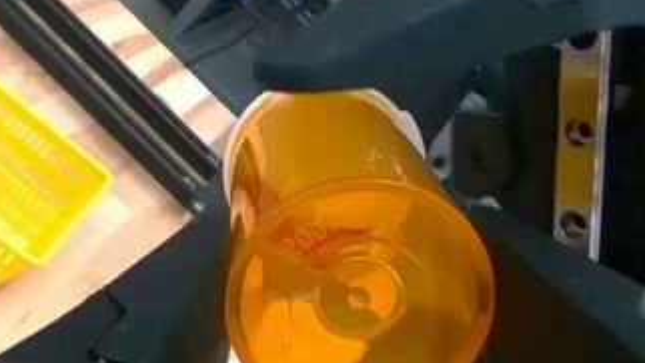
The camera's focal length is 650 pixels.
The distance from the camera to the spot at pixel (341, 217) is 9 centimetres.
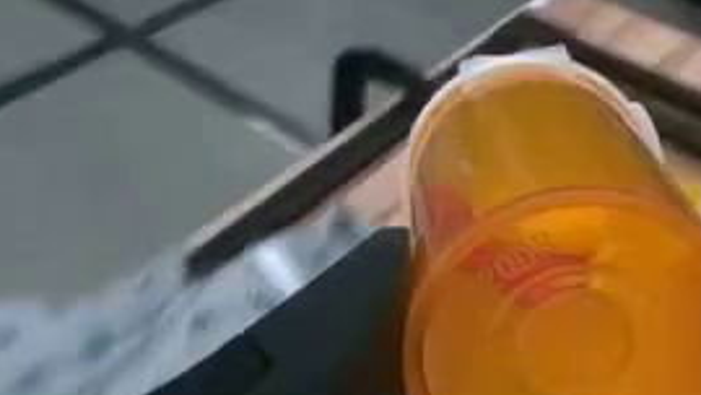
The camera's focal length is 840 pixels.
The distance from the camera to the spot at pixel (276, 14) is 251 centimetres.
